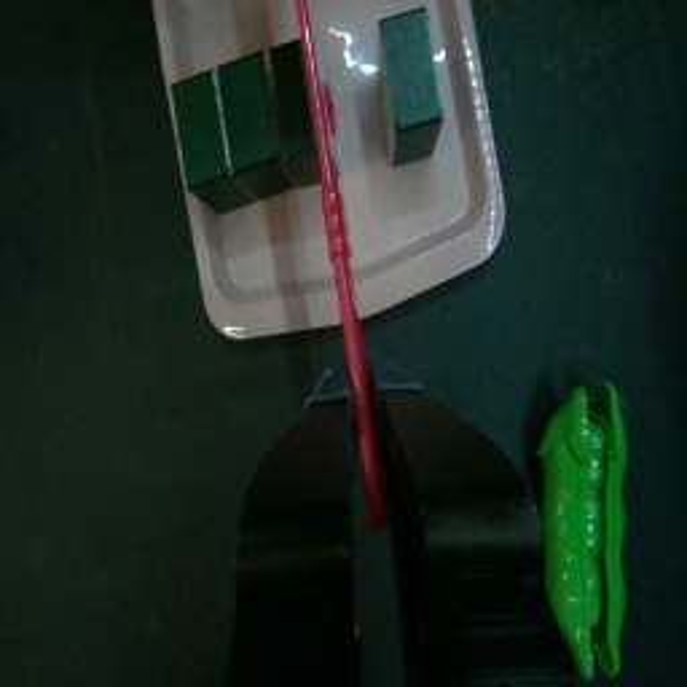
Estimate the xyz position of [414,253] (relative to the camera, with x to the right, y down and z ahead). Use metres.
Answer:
(0.036, -0.034, 0.212)

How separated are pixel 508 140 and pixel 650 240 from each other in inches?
3.12

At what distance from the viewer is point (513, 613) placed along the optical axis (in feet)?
0.221

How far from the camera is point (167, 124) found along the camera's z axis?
9.23 inches

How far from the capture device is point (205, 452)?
8.87 inches

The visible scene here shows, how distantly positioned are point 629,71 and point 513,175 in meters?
0.070

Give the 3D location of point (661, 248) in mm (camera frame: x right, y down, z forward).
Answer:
(159, -36, 207)

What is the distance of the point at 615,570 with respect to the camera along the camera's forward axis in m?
0.180

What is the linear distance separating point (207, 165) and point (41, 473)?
0.166 metres

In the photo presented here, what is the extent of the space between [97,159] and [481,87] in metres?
0.211

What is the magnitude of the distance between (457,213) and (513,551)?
16.5cm

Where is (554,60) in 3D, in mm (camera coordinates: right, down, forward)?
(109, -110, 216)

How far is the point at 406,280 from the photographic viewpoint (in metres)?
0.209

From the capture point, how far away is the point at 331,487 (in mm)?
76

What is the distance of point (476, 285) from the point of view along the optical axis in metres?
0.215

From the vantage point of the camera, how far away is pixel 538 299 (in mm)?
212

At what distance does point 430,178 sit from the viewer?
0.711ft

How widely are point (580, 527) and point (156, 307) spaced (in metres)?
0.225
